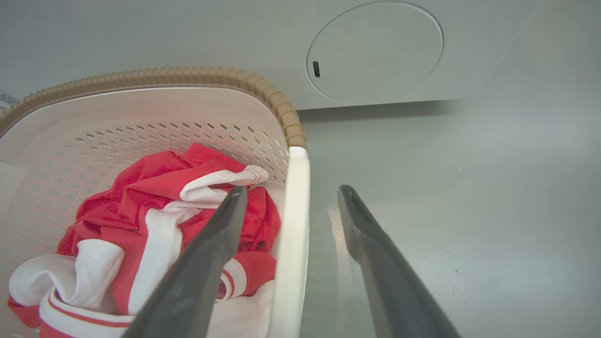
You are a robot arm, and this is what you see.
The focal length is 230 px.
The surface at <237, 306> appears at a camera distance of 17.5 centimetres.
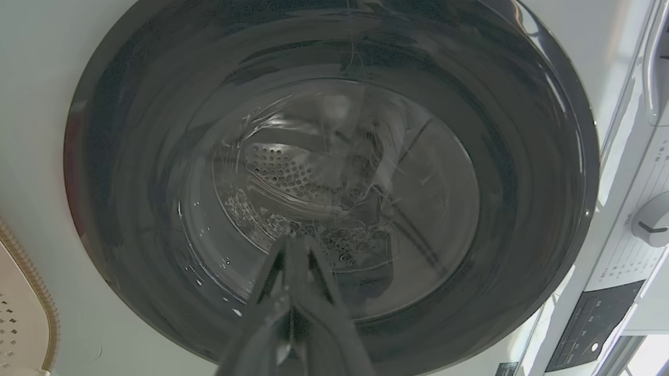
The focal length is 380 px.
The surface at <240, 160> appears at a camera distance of 36.7 centimetres.
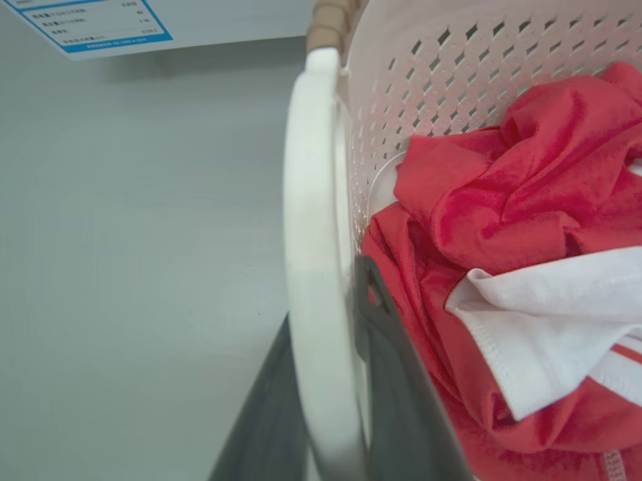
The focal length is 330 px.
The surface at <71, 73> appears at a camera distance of 25.4 centimetres.
